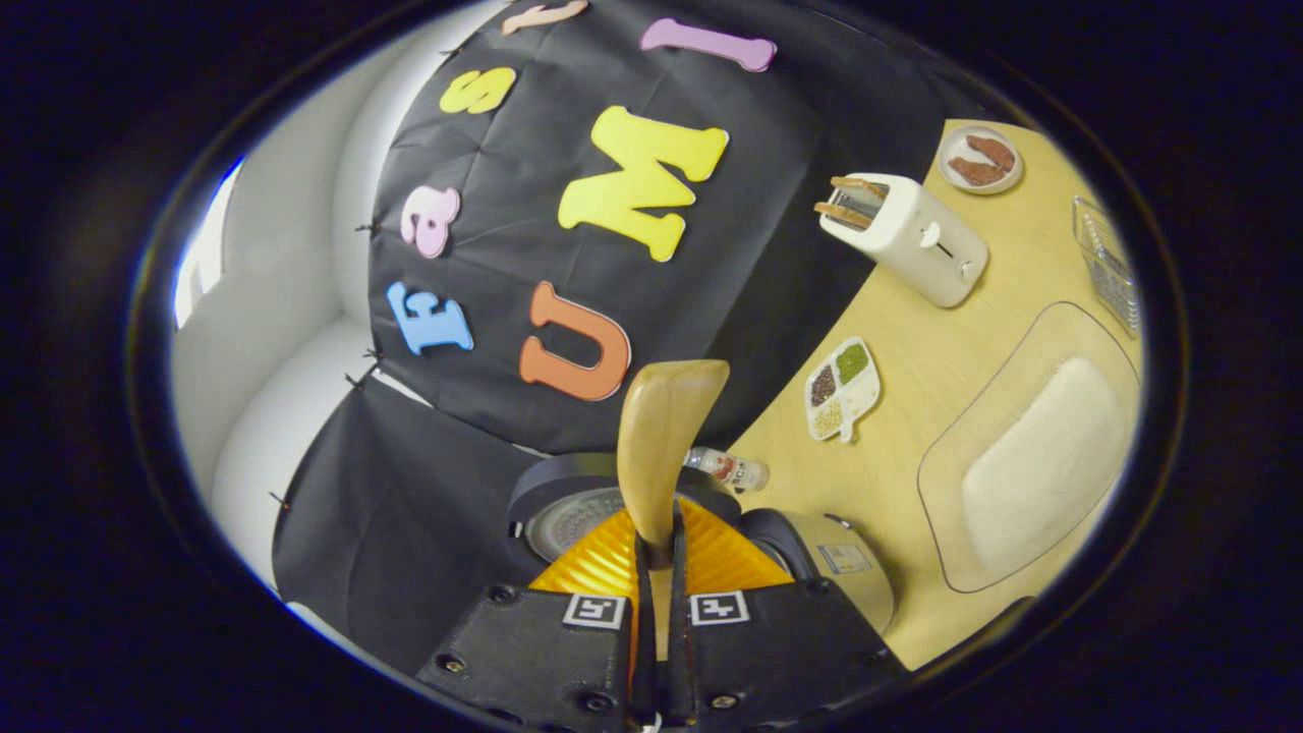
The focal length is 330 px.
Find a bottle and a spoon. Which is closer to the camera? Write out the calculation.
Bottle: pixel (728, 468), depth ≈ 53.3 cm
Spoon: pixel (663, 438), depth ≈ 8.7 cm
Comparison: 8.7 < 53.3
Answer: spoon
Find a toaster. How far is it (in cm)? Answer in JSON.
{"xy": [911, 234], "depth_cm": 24.1}
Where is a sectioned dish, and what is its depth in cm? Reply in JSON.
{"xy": [844, 388], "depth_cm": 49.5}
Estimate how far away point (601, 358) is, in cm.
76.2
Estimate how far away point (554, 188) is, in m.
0.57
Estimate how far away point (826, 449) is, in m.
0.49
